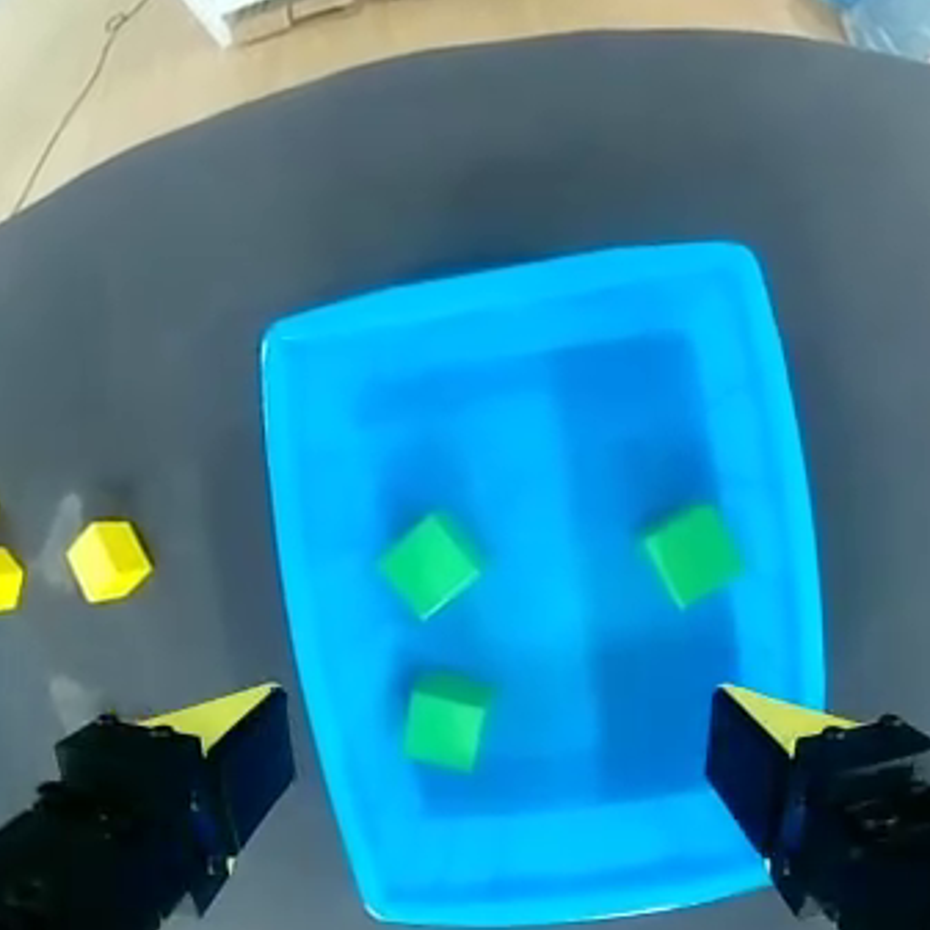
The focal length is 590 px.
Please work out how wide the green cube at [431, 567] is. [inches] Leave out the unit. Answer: 1.3
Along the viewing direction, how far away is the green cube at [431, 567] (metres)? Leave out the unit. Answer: 0.213
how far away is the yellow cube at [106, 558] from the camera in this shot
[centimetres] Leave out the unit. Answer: 23.3
